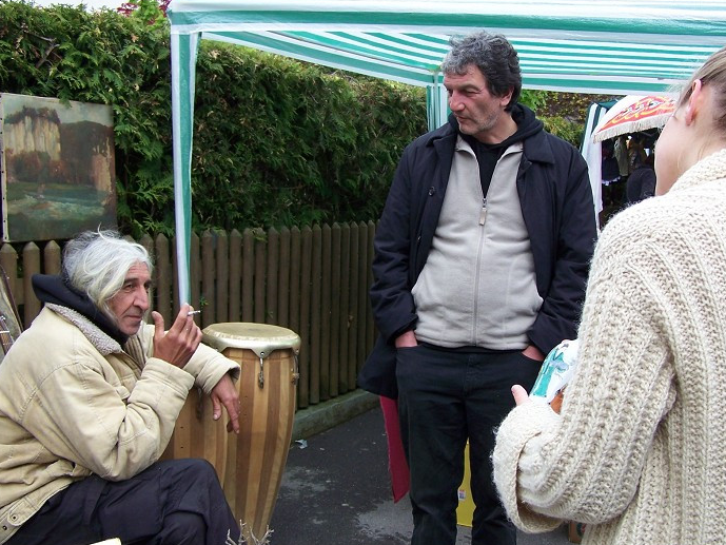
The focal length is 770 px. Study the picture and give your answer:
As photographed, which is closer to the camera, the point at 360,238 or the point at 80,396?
the point at 80,396

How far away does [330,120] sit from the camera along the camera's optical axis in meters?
5.15

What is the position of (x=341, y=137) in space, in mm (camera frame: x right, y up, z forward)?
(-141, 911, 5213)

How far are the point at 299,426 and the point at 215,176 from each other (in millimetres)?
1670

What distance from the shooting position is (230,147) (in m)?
4.52

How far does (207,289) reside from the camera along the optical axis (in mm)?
4393

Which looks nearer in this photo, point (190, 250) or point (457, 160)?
point (457, 160)

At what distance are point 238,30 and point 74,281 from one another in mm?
1369

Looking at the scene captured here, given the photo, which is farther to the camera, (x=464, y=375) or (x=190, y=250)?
(x=190, y=250)

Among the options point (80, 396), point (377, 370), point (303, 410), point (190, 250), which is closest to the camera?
point (80, 396)

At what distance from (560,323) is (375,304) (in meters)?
0.64

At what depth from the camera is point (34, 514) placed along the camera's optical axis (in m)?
2.32

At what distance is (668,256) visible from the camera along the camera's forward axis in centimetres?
109

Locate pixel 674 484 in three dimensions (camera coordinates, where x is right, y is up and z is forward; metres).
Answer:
(0.47, -0.32, 1.13)

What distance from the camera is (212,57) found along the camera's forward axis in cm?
429

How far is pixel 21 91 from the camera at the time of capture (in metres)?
3.42

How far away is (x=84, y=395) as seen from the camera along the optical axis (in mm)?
2320

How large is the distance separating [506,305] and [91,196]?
7.10 ft

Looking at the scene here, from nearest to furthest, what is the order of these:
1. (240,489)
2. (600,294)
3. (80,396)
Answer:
(600,294)
(80,396)
(240,489)

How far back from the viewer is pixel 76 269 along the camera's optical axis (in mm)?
2550

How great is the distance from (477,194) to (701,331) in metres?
1.57

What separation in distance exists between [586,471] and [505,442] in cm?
20

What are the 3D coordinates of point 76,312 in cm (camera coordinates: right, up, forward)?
(-90, -13, 247)
